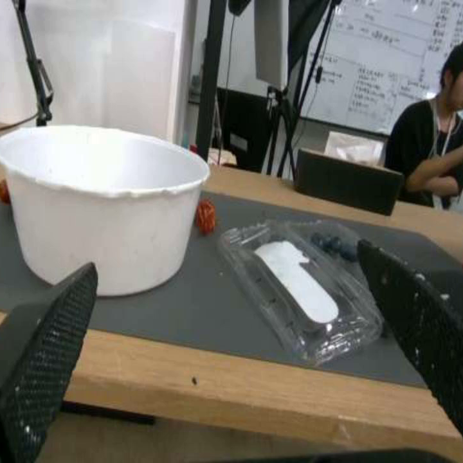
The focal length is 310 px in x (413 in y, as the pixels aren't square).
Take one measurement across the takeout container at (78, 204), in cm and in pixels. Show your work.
Real size ≈ 17.9 cm
Edge pixels: (8, 188), (190, 231)
Size in pixels = √((190 − 8)² + (231 − 188)²) = 187 px
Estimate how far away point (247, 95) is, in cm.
257.3
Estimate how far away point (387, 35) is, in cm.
235.5
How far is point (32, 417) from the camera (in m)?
0.073
